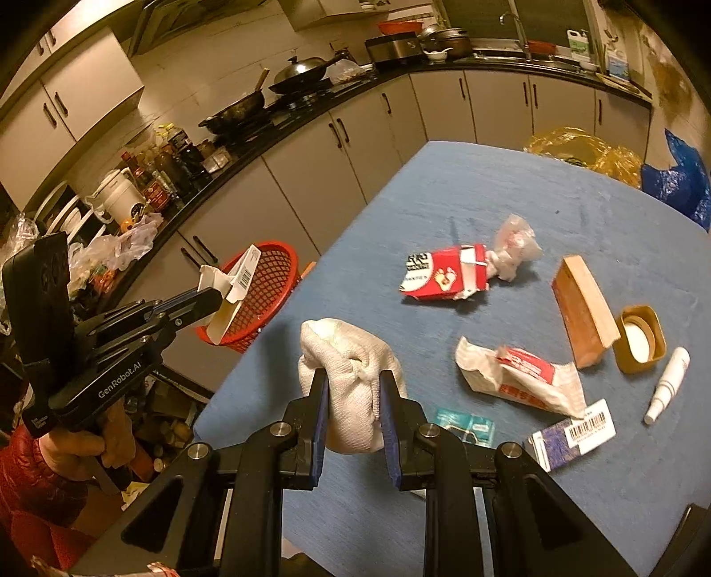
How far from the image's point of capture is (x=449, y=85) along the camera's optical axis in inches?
43.21

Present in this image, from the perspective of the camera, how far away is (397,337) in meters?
0.285

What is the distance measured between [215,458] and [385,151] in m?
1.542

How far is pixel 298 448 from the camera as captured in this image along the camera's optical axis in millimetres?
72

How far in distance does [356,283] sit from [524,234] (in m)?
0.211

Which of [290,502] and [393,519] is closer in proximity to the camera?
[393,519]

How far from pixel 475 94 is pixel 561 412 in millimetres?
1640

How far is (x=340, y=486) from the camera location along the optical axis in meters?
0.213

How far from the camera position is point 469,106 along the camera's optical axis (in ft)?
3.760

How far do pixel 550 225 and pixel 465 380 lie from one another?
256 millimetres

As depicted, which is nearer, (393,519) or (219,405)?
(393,519)

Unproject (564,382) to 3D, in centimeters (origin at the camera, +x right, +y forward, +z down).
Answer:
(19.0, 18.0, 6.8)

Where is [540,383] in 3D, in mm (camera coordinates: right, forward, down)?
(150, 170, 61)

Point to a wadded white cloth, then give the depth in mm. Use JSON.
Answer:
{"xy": [351, 377], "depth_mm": 117}

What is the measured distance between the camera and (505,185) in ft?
1.191

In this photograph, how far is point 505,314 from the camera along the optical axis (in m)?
0.255

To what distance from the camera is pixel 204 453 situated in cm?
6.2

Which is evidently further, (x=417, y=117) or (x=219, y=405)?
(x=417, y=117)
